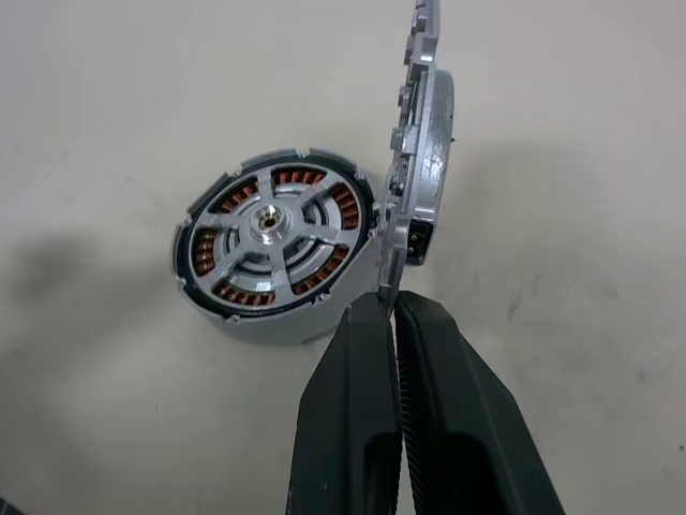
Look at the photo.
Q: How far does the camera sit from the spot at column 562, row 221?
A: 0.174m
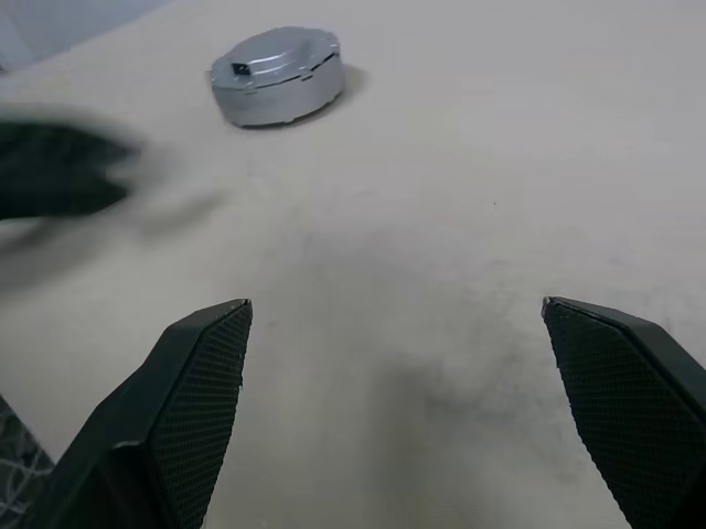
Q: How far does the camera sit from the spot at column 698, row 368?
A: 0.066m
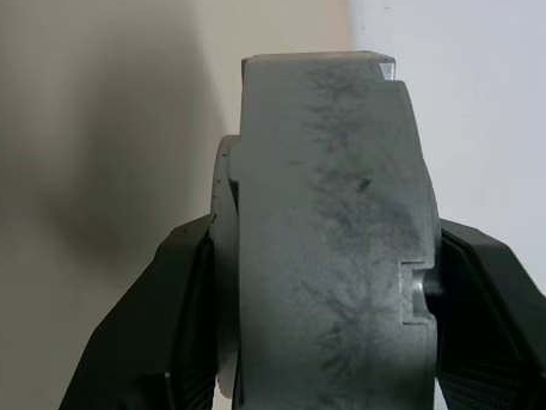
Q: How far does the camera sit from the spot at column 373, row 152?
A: 0.075m
